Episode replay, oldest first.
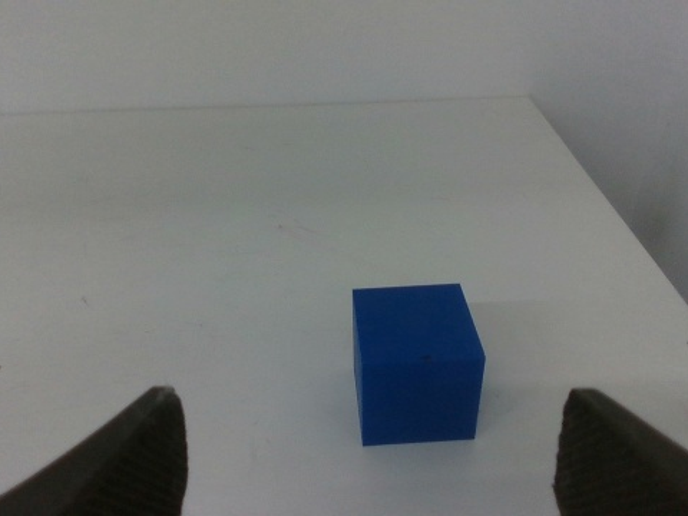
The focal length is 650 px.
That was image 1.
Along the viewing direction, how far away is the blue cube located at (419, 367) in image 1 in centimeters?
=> 26.3 cm
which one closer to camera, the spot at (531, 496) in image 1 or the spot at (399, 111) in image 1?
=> The spot at (531, 496) in image 1
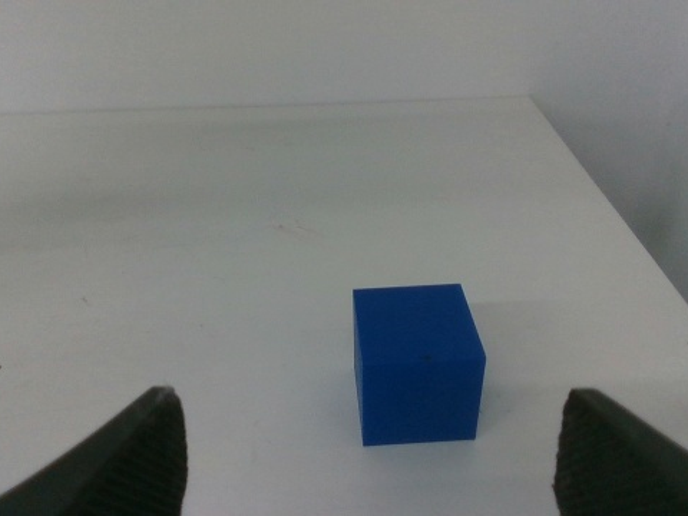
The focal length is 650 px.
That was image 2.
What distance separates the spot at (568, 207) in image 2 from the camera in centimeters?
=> 46.0 cm
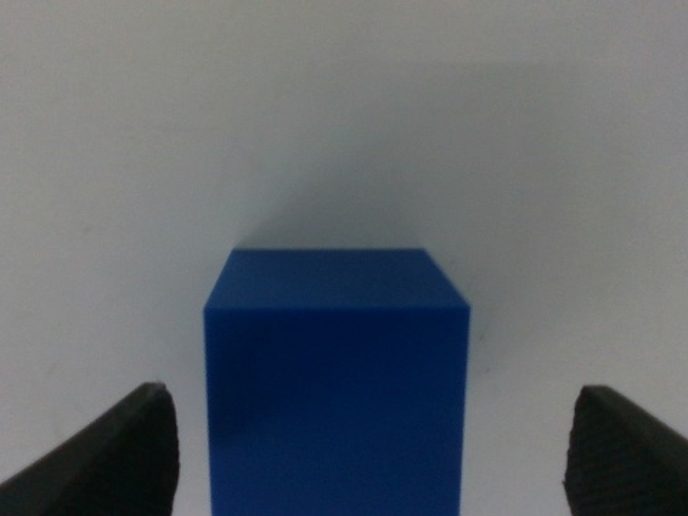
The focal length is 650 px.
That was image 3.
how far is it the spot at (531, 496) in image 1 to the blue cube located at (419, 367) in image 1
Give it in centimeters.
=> 7.1 cm
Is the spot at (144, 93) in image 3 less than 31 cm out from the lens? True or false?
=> True
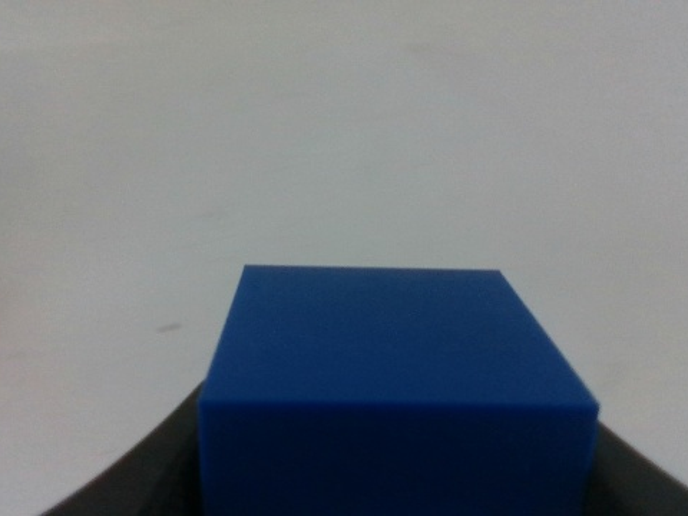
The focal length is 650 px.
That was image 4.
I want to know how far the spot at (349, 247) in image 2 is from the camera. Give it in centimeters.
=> 42.0 cm
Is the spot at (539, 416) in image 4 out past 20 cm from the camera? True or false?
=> False
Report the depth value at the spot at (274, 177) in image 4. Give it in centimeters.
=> 31.4 cm
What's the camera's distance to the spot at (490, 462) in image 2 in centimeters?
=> 28.2 cm
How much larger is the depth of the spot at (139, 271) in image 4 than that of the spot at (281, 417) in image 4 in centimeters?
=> 21.8 cm
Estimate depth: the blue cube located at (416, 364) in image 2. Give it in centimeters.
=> 26.1 cm
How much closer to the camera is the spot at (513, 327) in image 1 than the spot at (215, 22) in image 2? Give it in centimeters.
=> 23.9 cm
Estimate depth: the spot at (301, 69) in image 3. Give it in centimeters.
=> 15.9 cm
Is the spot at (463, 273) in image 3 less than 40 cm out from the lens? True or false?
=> True
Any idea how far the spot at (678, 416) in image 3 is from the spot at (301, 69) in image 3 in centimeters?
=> 14.3 cm
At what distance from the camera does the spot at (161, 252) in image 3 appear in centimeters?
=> 17.1 cm
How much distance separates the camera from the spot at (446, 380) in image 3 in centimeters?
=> 13.8 cm
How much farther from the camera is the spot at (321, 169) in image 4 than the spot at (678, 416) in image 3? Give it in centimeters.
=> 12.7 cm
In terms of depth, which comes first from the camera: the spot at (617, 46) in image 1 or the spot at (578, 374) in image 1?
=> The spot at (578, 374) in image 1
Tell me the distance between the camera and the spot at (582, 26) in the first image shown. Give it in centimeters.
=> 60.5 cm
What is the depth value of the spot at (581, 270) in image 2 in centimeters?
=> 39.6 cm
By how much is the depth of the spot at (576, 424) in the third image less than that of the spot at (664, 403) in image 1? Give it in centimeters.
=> 19.1 cm
